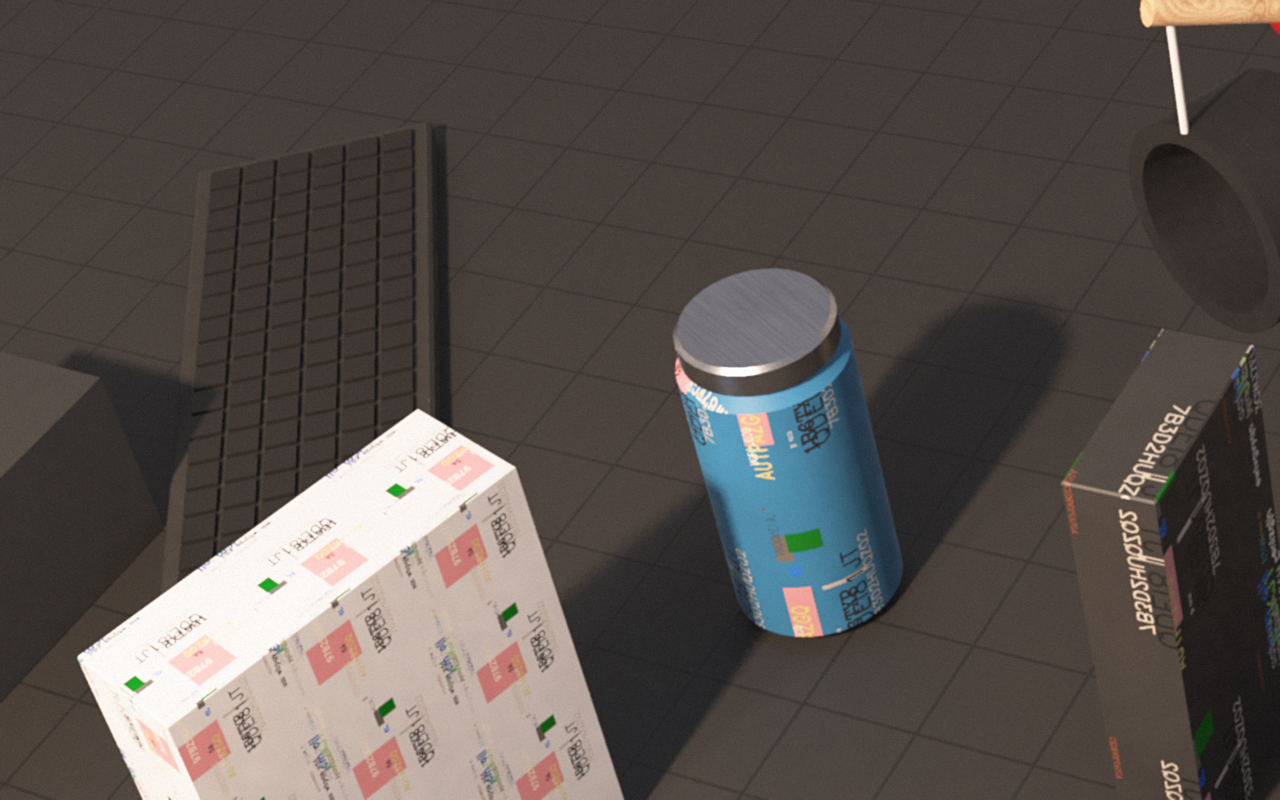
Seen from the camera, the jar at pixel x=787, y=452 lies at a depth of one hundred twenty-seven centimetres.
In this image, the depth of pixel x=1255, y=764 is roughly one hundred twenty-two centimetres.
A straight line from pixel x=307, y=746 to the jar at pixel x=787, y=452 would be twenty-four centimetres long.
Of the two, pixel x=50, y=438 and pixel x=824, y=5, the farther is pixel x=824, y=5.
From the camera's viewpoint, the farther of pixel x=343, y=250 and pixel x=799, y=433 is pixel x=343, y=250.
